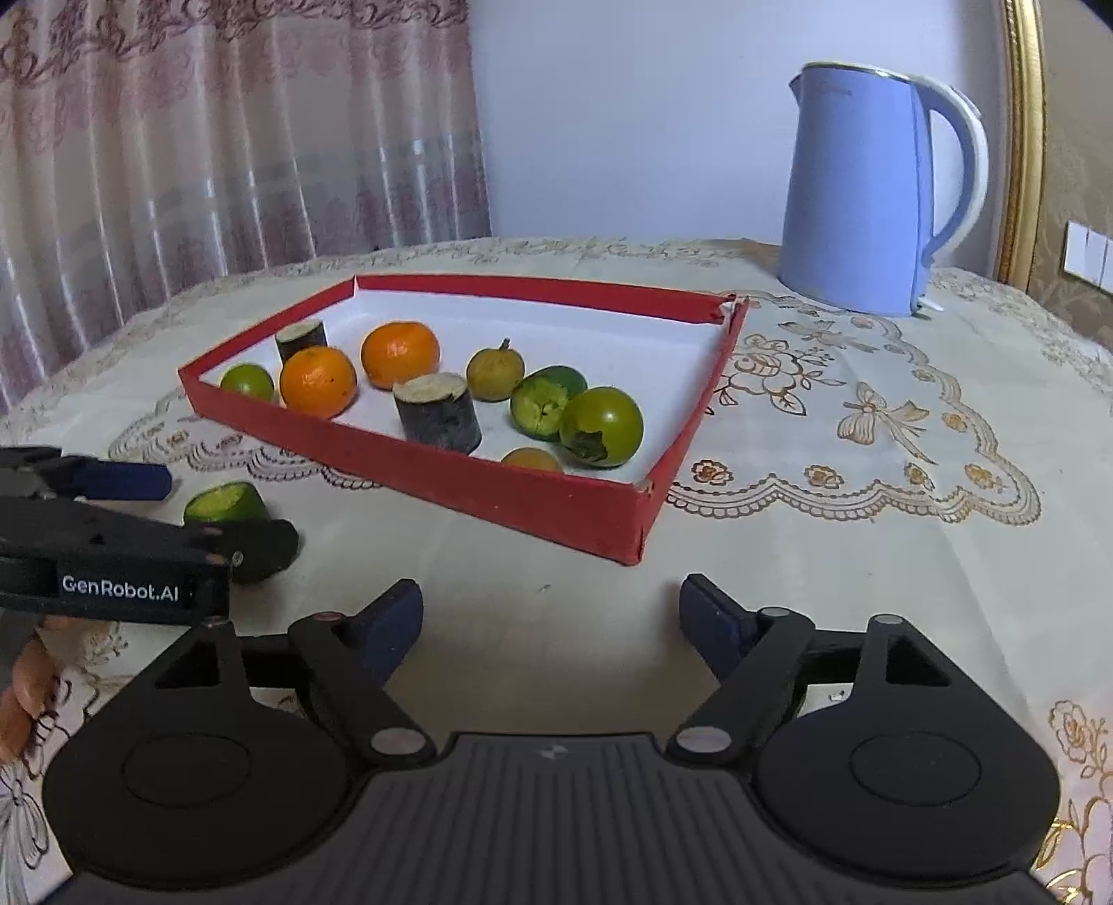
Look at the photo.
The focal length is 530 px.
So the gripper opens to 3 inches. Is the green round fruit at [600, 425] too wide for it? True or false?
false
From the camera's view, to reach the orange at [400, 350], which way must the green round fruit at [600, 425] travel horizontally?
left
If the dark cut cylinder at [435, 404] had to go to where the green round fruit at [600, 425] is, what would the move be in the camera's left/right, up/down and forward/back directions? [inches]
right by 2.7 inches; down by 0.4 inches; back by 0.5 inches
